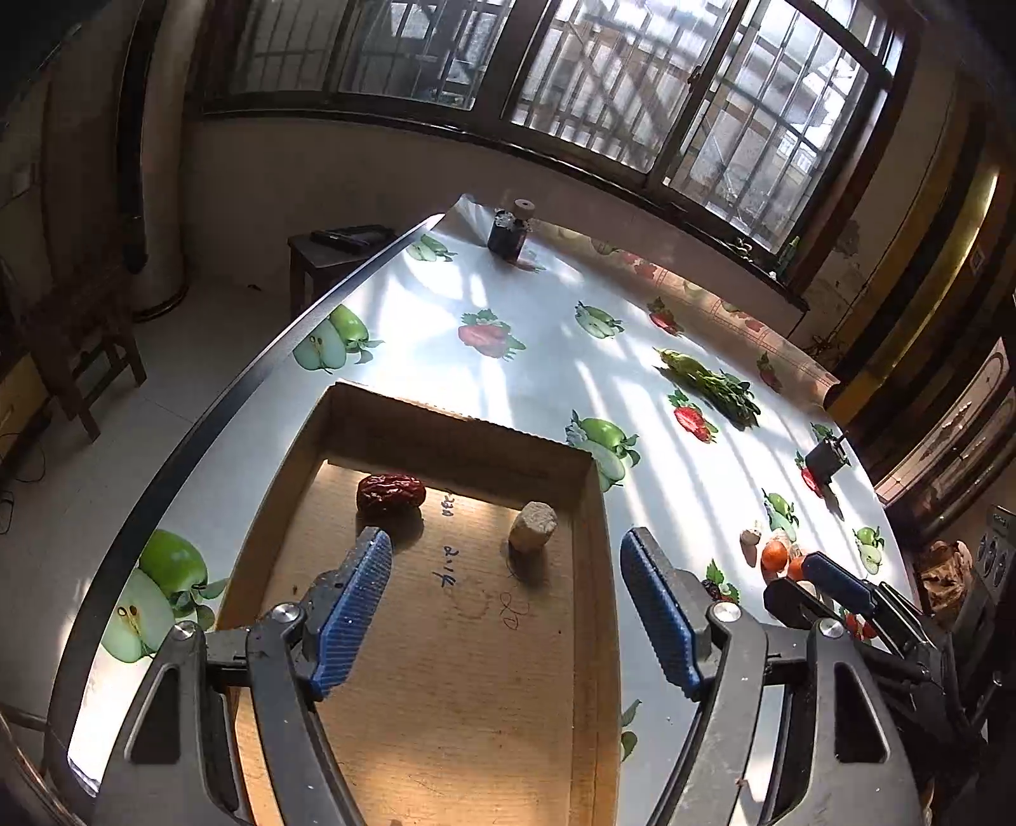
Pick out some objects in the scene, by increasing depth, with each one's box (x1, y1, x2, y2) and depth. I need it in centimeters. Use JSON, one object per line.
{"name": "cardboard box", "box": [218, 383, 620, 826], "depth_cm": 18.5}
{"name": "dried red date", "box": [356, 473, 426, 515], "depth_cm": 22.1}
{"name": "beige cork stopper", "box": [509, 502, 558, 553], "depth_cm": 23.5}
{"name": "green leafy vegetable", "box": [657, 349, 761, 430], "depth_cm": 47.5}
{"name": "dark glass bottle", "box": [487, 199, 535, 263], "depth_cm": 54.9}
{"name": "wooden stool", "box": [288, 234, 387, 320], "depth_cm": 91.0}

